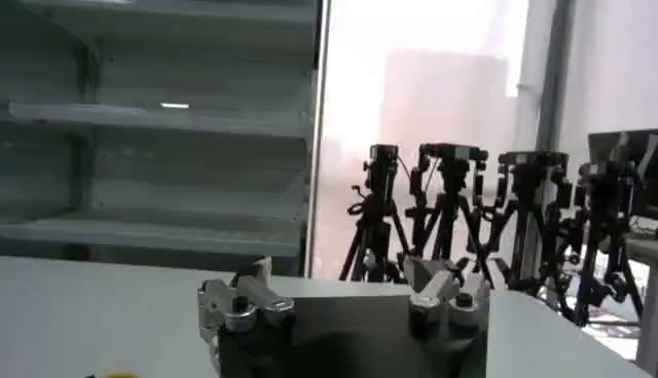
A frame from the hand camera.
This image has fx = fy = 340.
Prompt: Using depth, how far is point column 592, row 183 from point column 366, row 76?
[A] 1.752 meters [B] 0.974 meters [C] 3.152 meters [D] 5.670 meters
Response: B

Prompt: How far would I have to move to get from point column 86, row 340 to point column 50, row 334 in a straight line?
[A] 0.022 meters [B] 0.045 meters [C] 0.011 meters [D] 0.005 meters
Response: B

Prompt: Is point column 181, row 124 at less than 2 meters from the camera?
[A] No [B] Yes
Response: B

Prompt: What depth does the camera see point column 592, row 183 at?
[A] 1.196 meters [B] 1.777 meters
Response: A

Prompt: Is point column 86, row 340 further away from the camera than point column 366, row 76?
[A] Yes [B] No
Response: B

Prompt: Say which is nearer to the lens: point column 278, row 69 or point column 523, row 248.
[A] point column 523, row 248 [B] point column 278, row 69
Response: A

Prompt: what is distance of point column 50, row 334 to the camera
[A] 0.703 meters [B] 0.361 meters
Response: B

